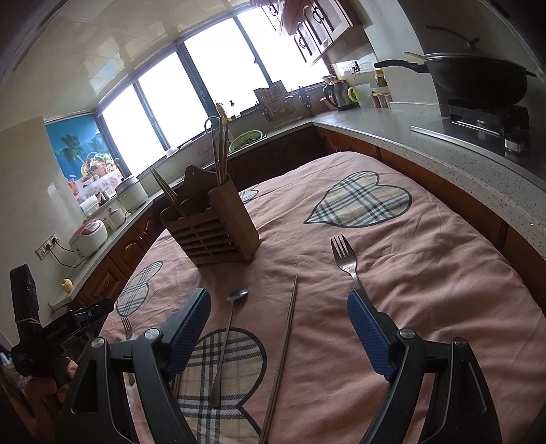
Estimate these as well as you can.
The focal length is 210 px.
Q: For this image, is the point at (196, 115) less than 300 cm away from the camera?
A: Yes.
Q: If I drew a straight line from the point at (233, 95) to the point at (196, 115), how long would it be in cm? No need to be exact.
A: 41
Q: How far is the point at (367, 269) from me, looking through this camera in cm? No need to be exact.
A: 23
